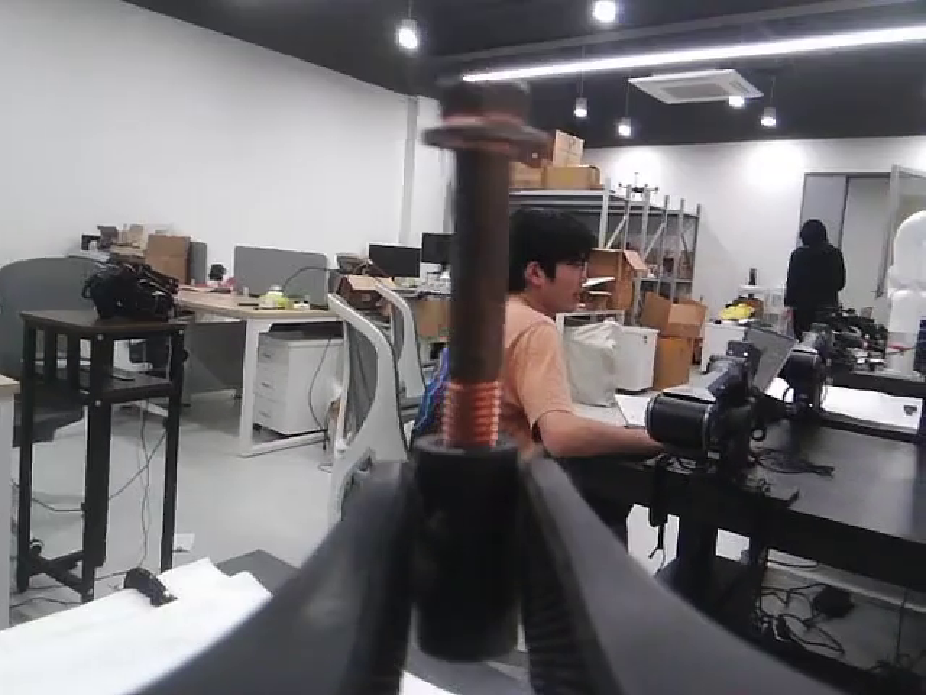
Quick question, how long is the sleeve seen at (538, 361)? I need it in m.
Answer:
0.19
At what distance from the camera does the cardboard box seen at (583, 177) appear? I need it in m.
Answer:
6.48
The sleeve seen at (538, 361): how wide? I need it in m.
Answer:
0.12
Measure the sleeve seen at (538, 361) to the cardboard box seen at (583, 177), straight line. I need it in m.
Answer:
5.25
